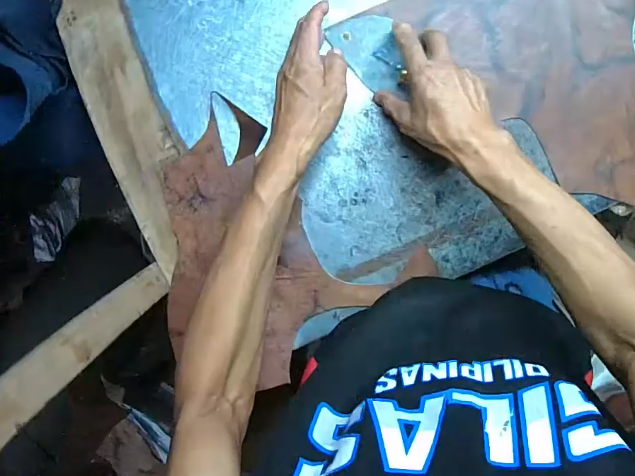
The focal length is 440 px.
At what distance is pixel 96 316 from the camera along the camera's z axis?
36.9 cm

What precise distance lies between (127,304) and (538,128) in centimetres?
48.5

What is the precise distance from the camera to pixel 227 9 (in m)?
0.440

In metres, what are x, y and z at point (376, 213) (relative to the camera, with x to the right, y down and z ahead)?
(0.065, -0.027, 0.474)

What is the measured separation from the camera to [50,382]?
0.895ft

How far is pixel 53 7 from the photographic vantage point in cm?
42.9

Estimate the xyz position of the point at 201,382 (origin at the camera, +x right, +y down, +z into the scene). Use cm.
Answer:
(-9.2, 11.0, 31.8)

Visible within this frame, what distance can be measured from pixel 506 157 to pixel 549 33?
224 mm

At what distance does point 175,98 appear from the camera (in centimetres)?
45.9

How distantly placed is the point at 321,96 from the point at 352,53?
0.116 metres

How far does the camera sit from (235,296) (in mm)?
340

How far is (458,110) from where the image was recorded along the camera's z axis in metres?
0.357

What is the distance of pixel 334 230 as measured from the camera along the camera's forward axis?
48.0 centimetres

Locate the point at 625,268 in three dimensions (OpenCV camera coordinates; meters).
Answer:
(0.245, 0.021, 0.284)

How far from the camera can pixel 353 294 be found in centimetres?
48.0
